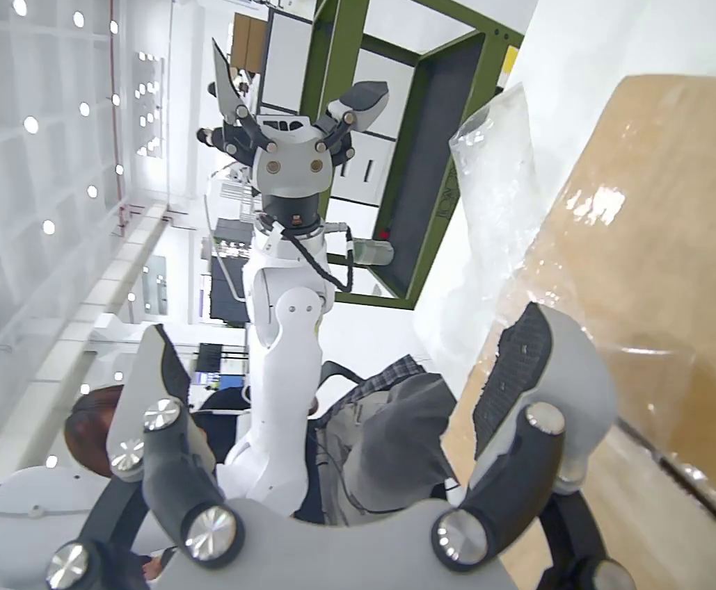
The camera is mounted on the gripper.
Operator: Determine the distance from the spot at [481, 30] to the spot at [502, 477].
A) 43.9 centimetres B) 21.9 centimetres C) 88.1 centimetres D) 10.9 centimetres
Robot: C
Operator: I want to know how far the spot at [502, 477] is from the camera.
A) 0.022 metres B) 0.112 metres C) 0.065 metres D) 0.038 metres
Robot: C
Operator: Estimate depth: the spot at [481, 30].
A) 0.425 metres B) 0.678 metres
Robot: B
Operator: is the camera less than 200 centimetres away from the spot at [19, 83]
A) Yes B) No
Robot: B
